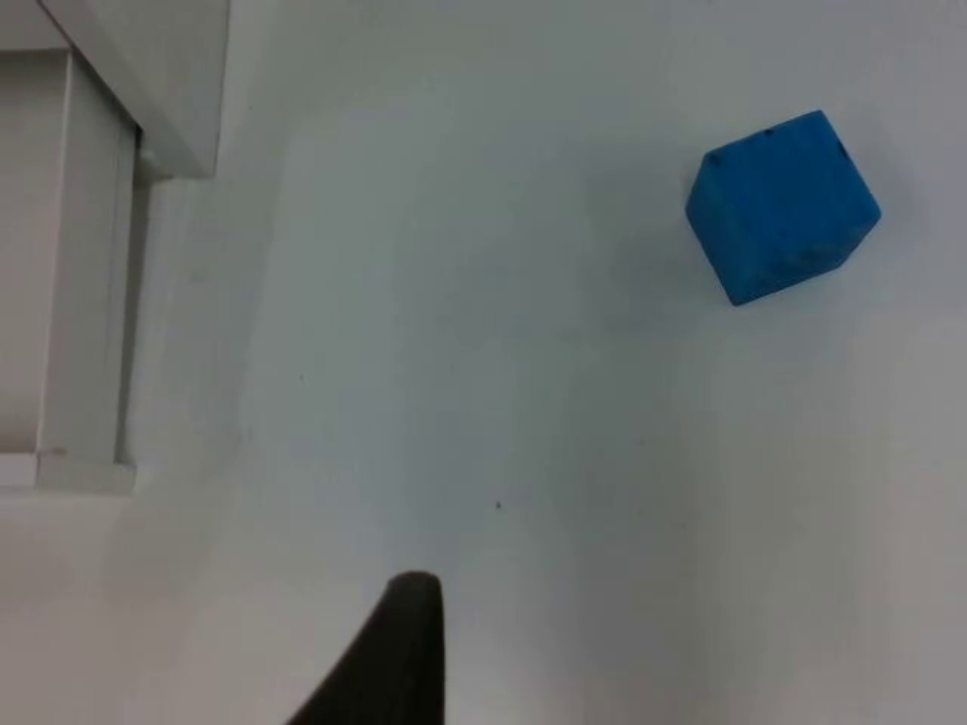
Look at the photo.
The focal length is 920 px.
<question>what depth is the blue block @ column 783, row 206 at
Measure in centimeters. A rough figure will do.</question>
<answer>35cm</answer>
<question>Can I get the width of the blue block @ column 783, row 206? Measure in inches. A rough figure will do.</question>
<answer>3in</answer>
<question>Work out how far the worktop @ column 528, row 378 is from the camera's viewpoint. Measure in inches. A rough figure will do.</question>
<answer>15in</answer>
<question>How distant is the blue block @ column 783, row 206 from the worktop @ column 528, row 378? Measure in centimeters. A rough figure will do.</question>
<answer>12cm</answer>
